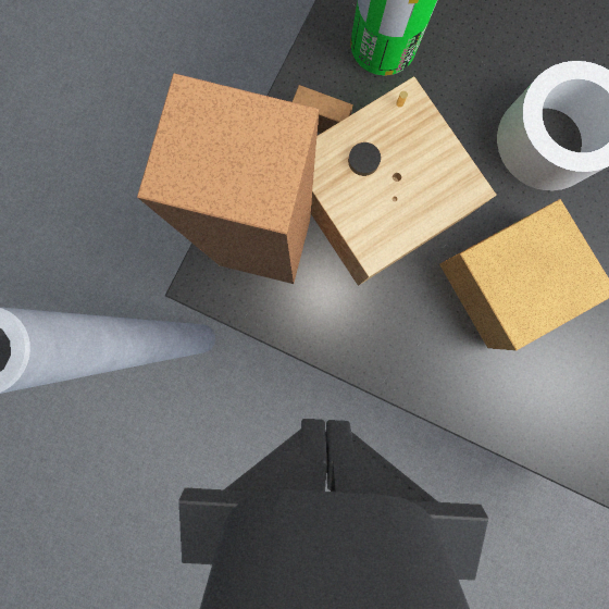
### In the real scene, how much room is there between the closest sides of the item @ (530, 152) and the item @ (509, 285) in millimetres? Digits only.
33

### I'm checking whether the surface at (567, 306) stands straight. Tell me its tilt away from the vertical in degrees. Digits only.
90

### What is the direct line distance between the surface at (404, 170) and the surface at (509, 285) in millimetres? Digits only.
145

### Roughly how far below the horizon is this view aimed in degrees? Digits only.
86

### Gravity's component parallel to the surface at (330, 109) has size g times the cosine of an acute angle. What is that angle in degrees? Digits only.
90

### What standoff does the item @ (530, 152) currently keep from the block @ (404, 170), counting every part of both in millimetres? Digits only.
69

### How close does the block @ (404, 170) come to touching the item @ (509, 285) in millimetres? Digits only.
27

